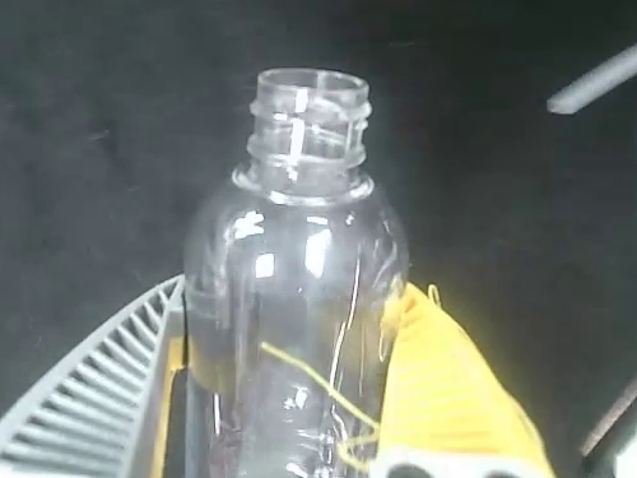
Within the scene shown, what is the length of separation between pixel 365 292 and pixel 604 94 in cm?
9.3

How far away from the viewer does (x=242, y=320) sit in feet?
0.354

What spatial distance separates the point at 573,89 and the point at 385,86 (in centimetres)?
4.8

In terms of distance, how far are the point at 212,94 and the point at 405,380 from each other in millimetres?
99

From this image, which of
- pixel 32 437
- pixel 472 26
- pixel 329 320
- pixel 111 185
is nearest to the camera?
pixel 32 437

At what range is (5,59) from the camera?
0.161m

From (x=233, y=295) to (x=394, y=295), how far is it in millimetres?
31

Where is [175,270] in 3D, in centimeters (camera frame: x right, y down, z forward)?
(-4.7, 1.1, 18.8)

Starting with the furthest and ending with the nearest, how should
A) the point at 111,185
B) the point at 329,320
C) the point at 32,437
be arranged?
the point at 111,185 > the point at 329,320 > the point at 32,437

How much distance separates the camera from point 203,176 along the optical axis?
0.567 ft

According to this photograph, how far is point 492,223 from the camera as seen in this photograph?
173 millimetres

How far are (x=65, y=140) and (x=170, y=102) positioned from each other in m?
0.036

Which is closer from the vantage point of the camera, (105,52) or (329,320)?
(329,320)

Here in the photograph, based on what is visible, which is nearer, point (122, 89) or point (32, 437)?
point (32, 437)

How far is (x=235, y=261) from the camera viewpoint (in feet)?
0.353

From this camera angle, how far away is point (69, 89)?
0.538 feet

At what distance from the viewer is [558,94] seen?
0.156 meters

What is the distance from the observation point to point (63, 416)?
0.286ft

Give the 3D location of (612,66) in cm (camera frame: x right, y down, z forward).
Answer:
(7.4, -4.4, 15.2)

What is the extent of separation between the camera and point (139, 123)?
16.7 centimetres

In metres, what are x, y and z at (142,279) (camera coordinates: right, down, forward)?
(-0.059, 0.014, 0.190)

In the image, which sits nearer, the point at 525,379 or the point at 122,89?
the point at 122,89
